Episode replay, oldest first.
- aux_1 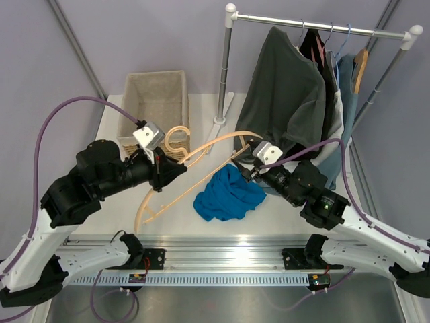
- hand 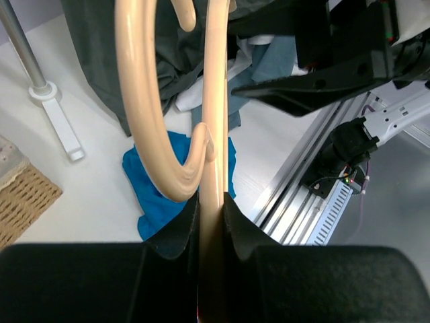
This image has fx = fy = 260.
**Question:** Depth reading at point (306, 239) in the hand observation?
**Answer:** About 21.7 inches.

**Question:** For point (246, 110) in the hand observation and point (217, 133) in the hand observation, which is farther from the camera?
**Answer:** Point (246, 110) in the hand observation.

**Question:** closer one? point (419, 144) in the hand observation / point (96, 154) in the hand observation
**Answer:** Point (96, 154) in the hand observation.

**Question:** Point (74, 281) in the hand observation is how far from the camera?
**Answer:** About 1.2 inches.

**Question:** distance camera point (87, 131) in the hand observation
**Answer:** About 22.2 inches.

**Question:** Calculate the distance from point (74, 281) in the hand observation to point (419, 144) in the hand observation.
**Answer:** About 36.0 inches.

